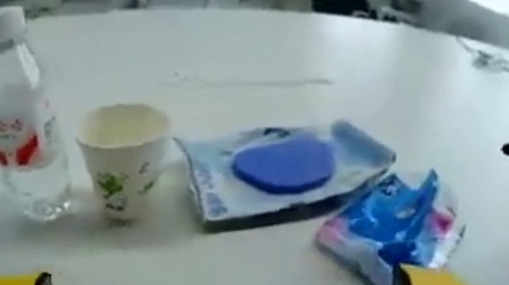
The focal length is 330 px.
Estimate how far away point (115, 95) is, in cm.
46.3
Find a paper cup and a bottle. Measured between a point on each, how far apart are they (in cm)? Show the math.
Paper cup: at (134, 144), depth: about 22.0 cm
Bottle: at (22, 132), depth: about 20.4 cm
Gap across the image: about 8.1 cm
Depth gap = 22.0 - 20.4 = 1.6 cm
Straight-line distance = sqrt(gap across the image^2 + depth gap^2) = sqrt(8.1^2 + 1.6^2) = 8.3 cm
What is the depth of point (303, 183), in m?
0.29
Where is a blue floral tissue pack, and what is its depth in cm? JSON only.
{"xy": [230, 202], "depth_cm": 27.7}
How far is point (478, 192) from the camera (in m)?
0.30
